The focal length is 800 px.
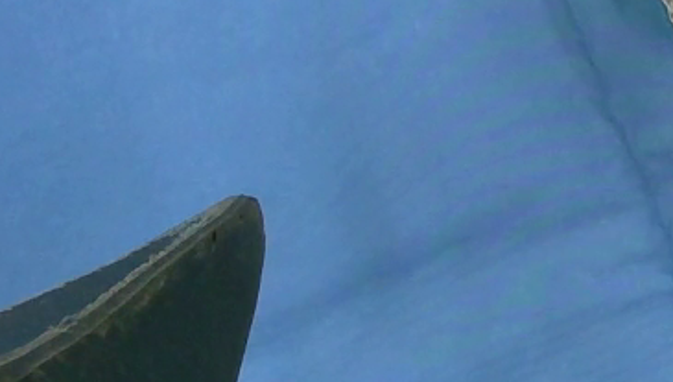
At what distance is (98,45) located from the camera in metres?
0.342

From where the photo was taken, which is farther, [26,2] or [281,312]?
[26,2]

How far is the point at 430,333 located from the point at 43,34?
0.642ft

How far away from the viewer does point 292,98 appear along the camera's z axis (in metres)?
0.333

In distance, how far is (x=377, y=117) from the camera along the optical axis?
0.330 meters

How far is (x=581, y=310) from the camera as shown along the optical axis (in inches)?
12.36

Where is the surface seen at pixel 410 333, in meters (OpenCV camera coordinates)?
(0.030, 0.055, 0.319)

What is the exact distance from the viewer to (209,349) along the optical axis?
12.9 cm

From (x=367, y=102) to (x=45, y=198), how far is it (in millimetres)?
129

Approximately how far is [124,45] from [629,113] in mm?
210

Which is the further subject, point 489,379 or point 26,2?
point 26,2

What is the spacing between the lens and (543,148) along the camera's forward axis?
0.323 metres

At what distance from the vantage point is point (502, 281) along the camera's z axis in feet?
1.042

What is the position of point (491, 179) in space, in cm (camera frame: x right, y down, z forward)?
(6.4, -0.4, 32.3)

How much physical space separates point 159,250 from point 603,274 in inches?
9.25

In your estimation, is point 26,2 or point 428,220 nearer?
point 428,220

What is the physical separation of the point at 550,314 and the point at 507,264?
0.026 metres

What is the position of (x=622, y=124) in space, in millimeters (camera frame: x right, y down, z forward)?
(120, -27, 321)

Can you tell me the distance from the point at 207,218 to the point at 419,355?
19.8cm

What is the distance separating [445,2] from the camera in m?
0.333

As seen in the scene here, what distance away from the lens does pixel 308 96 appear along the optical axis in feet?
1.092
